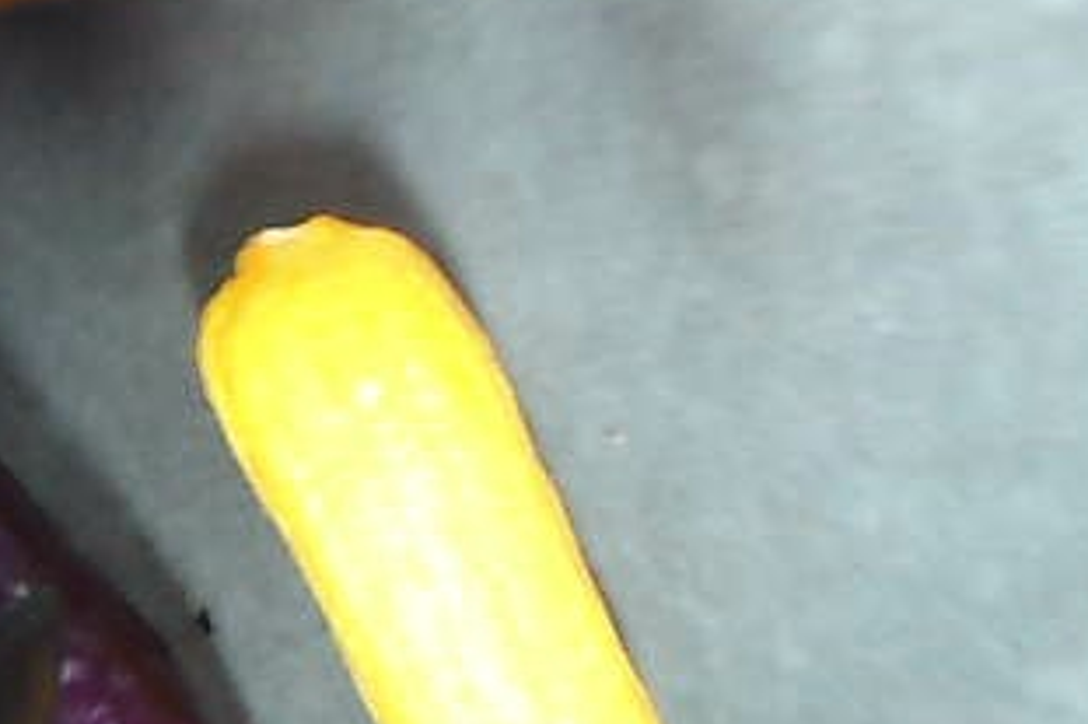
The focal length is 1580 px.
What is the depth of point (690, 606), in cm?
27.9
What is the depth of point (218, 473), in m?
0.260
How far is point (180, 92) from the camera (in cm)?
26.5
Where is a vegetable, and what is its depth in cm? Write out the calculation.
Pixel: (358, 396)
Edges: (359, 684), (584, 571)
Apparent span = sqrt((584 - 359)**2 + (684 - 571)**2) = 252 px
Actual span ~ 3.7 cm
Depth = focal length * actual span / apparent span = 1580 * 3.7 / 252 = 23.2 cm
